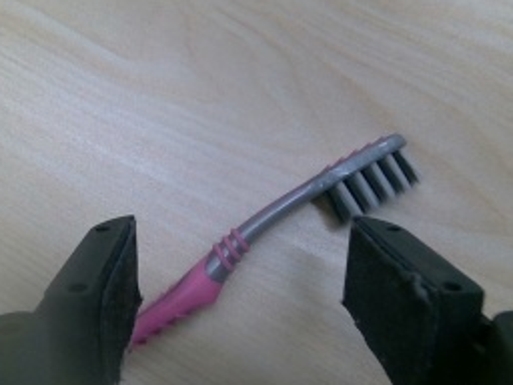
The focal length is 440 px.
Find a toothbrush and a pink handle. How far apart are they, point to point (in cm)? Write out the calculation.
Toothbrush: pixel (365, 179), depth: about 12.8 cm
Pink handle: pixel (193, 293), depth: about 12.0 cm
Difference across the image: about 6.0 cm
Depth difference = 12.8 - 12.0 = 0.8 cm
Distance = sqrt(difference across the image^2 + depth difference^2) = sqrt(6.0^2 + 0.8^2) = 6.1 cm
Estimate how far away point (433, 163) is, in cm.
13.7
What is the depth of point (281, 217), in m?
0.128
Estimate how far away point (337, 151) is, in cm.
13.8
